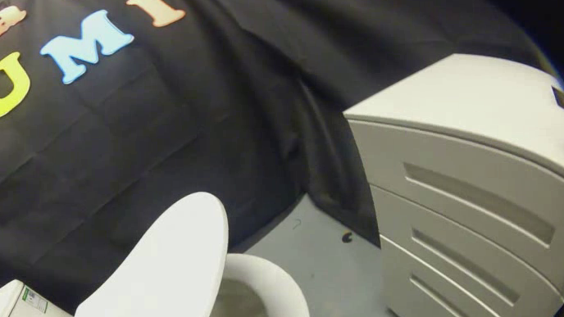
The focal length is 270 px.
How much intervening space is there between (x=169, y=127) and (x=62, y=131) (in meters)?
0.44

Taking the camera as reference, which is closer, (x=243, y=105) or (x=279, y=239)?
(x=279, y=239)

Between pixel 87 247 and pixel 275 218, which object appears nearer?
pixel 87 247

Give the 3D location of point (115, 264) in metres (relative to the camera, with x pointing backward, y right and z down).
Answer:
(-0.876, -0.682, 0.488)

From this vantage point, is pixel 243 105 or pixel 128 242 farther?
pixel 243 105

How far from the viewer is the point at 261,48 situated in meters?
1.09

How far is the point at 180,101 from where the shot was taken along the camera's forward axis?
104.3 centimetres

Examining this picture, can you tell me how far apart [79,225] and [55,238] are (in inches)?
5.10

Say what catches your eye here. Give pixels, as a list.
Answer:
- smooth white plastic toilet lid (147,288)
- white ceramic bowl (283,309)

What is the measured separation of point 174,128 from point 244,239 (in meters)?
0.65

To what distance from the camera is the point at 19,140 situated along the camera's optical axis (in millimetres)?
698

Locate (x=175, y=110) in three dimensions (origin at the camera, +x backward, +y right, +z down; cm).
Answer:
(-102.8, -41.5, -23.9)

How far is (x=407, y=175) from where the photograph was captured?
12.40 inches

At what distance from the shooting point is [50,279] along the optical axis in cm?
69.1

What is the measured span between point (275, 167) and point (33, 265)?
1.22 meters

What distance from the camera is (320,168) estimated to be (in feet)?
3.94

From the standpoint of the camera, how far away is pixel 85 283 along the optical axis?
78.6 centimetres

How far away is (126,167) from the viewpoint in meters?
0.93
